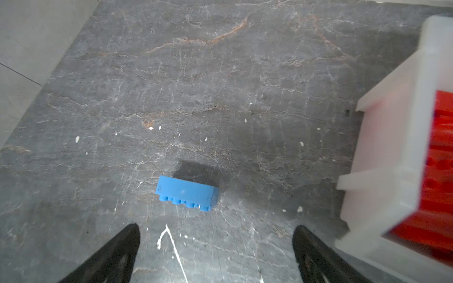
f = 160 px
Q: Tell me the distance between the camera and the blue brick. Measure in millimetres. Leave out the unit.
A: 169
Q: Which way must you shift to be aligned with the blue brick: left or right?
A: left
